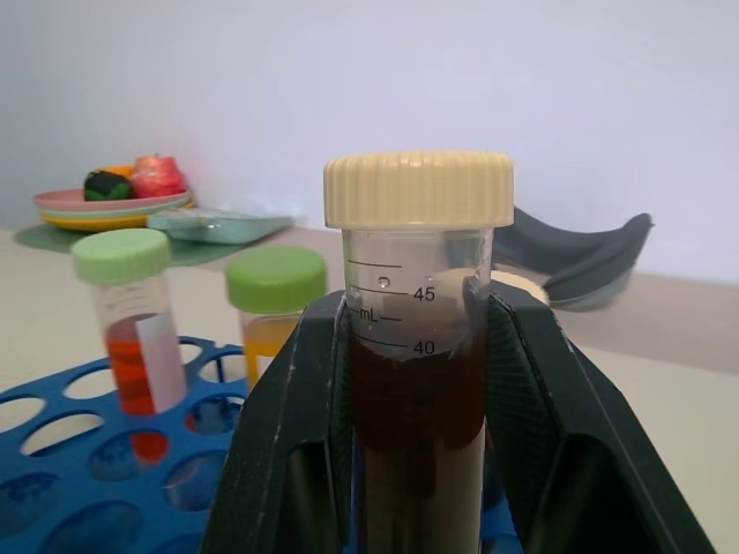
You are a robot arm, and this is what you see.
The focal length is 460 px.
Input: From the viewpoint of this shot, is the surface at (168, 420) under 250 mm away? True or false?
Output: True
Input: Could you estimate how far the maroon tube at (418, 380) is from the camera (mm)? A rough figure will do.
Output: 78
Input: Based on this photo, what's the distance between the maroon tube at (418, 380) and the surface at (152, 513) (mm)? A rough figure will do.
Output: 110
